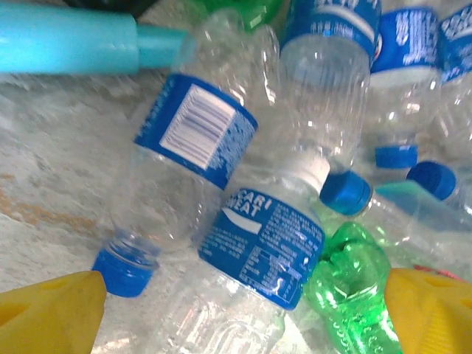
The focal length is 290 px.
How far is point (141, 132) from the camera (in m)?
0.14
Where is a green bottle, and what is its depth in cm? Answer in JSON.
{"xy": [344, 287], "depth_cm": 17.0}
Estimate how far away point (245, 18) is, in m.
0.17
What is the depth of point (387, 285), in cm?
9.2
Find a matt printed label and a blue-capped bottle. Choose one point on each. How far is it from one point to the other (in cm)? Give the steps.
Matt printed label: pixel (261, 241), depth ≈ 14.3 cm
Blue-capped bottle: pixel (192, 140), depth ≈ 13.5 cm
Gap across the image ≈ 5.9 cm
Depth gap = 14.3 − 13.5 = 0.8 cm
Distance = √(gap across the image² + depth gap²) = √(5.9² + 0.8²) = 6.0 cm
